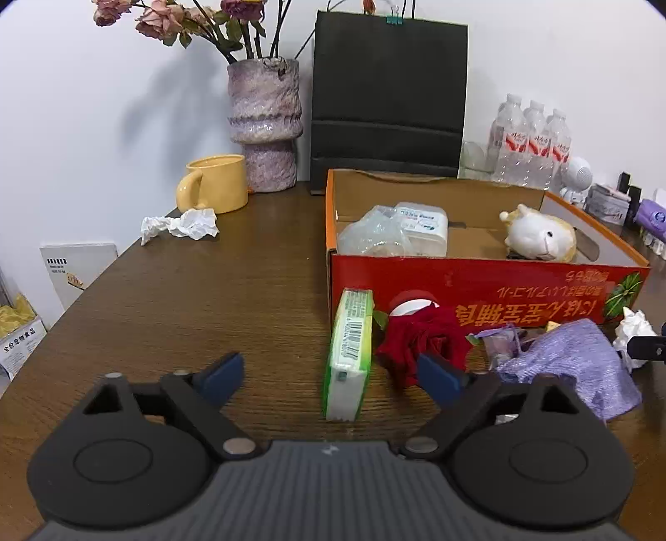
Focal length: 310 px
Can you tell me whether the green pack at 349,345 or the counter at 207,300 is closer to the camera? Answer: the green pack
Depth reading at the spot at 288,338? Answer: about 0.221 m
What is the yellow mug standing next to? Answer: The yellow mug is standing next to the textured vase that holds the flowers.
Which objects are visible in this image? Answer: A yellow mug, a vase of flowers, a black paper bag, plastic bottles, an open box, a plush toy, a red fabric rose, a green and white package, a purple cloth and crumpled tissues are visible.
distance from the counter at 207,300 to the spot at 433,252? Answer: about 0.212 m
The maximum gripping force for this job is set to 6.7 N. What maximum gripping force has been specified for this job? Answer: 6.7 N
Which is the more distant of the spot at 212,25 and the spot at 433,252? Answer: the spot at 212,25
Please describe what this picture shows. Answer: The picture shows a dark gripper facing a cluttered brown wooden table against a pale wall, with assorted household items in and around an open red and orange box.
